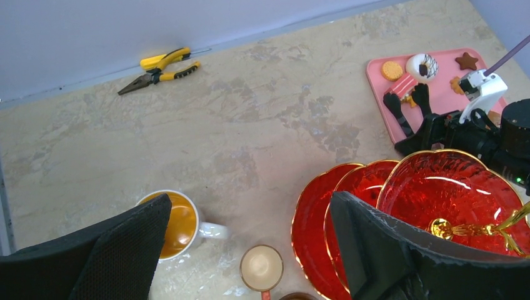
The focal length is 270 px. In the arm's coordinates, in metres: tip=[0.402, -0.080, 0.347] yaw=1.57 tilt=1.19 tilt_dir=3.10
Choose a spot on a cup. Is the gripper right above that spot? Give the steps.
Cup: at (186, 214)
Where the gripper would land: (240, 235)
Offset right in the image ≈ -0.089 m
Offset up in the image ≈ 0.030 m
Image right, in the arm's axes = (cos(yaw), sin(yaw)) = (cos(1.57), sin(1.57)) = (0.001, 1.000)
Image up, in the arm's axes = (-sin(yaw), cos(yaw)) = (-1.000, 0.001)
Move = offset right * image right + offset up * image up = -0.089 * (0.001, 1.000) + 0.030 * (-1.000, 0.001) = (-0.030, -0.089) m
New position = tip + move = (0.402, -0.080) + (-0.030, -0.089) = (0.372, -0.169) m
Distance to move = sqrt((-0.030)^2 + (-0.089)^2) = 0.094 m
Lined up (within 0.02 m)? 0.094 >= 0.02, so no
